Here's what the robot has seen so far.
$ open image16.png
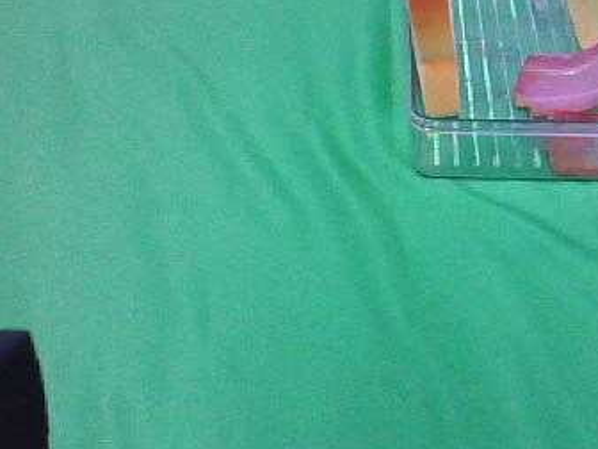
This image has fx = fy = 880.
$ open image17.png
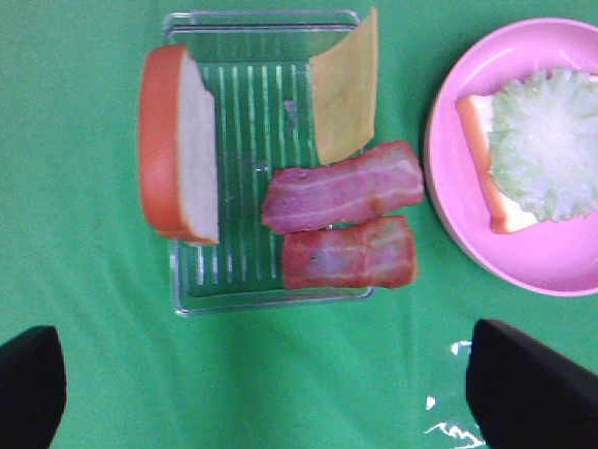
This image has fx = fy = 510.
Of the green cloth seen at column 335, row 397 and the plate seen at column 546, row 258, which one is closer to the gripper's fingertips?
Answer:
The green cloth.
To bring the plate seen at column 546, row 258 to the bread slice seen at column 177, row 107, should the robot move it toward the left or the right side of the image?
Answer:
Left.
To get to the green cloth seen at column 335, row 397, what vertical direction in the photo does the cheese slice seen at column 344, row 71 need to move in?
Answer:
Down.
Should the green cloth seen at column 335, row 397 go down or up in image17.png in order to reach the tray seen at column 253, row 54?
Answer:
Up.
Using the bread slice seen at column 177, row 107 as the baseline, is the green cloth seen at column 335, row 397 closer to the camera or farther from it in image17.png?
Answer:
Farther.
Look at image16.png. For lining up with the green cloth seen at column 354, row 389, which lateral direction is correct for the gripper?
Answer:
Left.
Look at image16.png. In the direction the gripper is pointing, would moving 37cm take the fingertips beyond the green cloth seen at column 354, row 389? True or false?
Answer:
True.
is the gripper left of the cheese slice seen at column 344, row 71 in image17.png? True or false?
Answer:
True.
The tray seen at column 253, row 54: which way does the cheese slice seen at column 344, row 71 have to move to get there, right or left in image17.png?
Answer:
Left.
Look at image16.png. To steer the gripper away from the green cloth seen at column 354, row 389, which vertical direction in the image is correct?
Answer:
Up.
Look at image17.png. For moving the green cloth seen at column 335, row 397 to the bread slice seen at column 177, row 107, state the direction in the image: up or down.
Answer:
Up.
